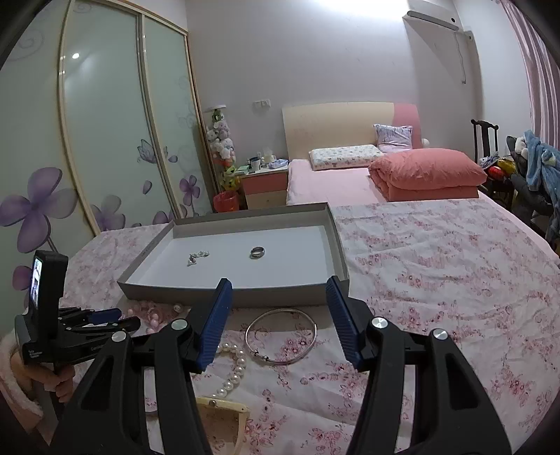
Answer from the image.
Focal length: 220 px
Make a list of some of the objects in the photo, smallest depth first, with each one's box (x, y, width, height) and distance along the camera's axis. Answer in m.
white pearl bracelet: [211, 342, 35, 57]; 0.159 m
gray shallow box: [118, 203, 231, 104]; 0.316 m
silver ring: [250, 246, 15, 13]; 0.331 m
pink folded quilt: [369, 149, 118, 53]; 0.927 m
white patterned pillow: [309, 144, 74, 26]; 1.660 m
white patterned pillow: [374, 124, 39, 29]; 1.793 m
red trash bin: [213, 191, 26, 22]; 1.969 m
pink nightstand: [240, 165, 48, 45]; 2.009 m

